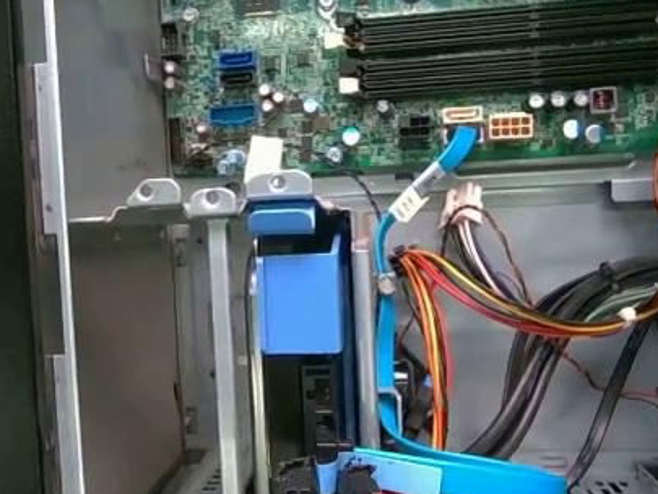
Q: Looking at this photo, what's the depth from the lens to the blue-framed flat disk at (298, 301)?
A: 17.0 cm
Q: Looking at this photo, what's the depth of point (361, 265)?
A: 17.9 cm
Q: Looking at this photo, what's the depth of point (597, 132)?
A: 29.0 cm
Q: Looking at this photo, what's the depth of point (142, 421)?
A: 26.6 cm
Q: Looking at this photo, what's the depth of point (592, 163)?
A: 30.8 cm
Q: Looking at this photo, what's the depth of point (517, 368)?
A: 26.4 cm
